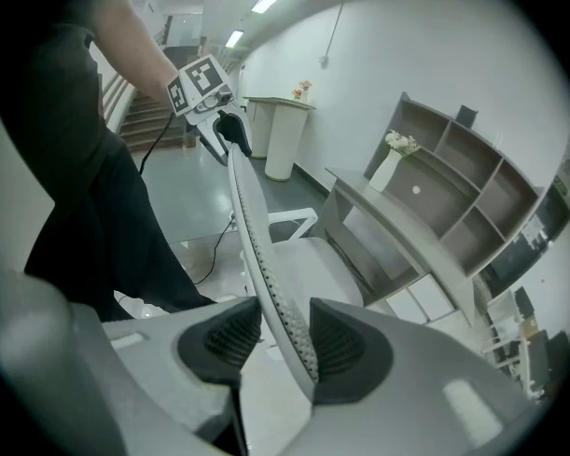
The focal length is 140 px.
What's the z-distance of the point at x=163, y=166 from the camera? Approx. 49.1 in
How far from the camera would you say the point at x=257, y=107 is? Approx. 53.9 in
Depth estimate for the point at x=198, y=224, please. Approx. 32.9 in
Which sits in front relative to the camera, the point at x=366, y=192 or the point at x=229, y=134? The point at x=229, y=134
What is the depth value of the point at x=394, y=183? Approx. 31.9 in
